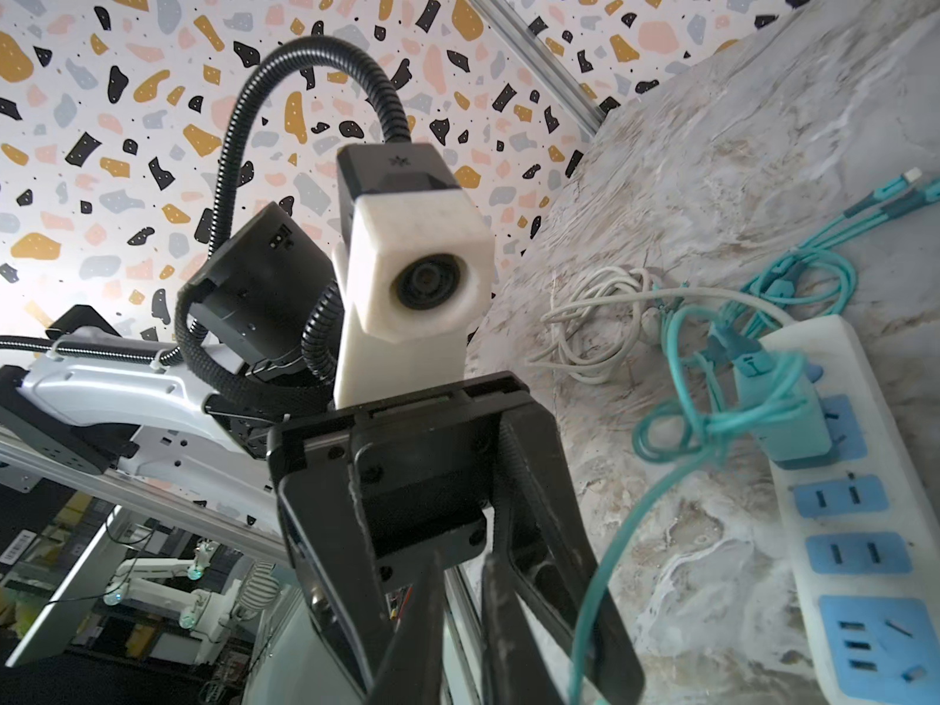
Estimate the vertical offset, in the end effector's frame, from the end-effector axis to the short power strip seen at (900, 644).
7.4 centimetres down.
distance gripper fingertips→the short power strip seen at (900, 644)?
Approximately 18.6 centimetres.
